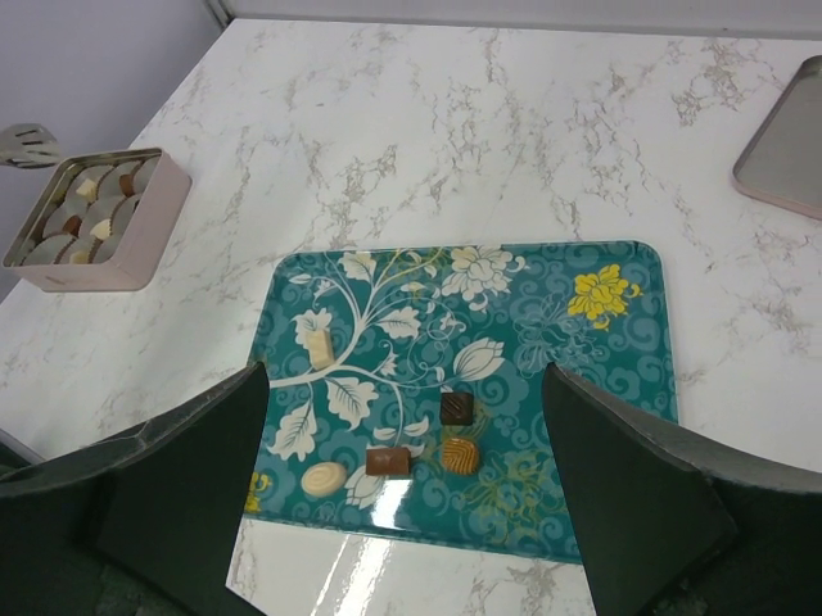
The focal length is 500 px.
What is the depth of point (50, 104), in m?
0.709
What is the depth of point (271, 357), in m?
0.500
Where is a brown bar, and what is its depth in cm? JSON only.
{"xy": [387, 460], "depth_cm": 40.4}
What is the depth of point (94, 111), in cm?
76.3
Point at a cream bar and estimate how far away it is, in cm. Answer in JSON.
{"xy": [319, 348], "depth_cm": 47.3}
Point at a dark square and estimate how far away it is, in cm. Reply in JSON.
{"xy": [459, 408], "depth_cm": 41.3}
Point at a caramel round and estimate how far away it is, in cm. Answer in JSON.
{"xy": [461, 452], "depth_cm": 38.9}
